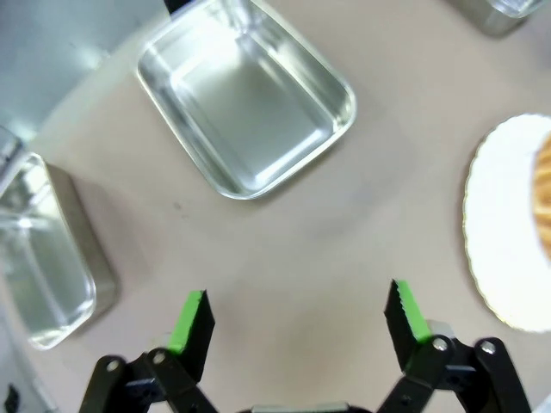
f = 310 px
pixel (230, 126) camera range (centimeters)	28
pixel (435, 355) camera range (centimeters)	8
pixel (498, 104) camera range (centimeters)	26
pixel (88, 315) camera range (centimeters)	24
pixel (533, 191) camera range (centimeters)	24
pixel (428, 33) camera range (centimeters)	27
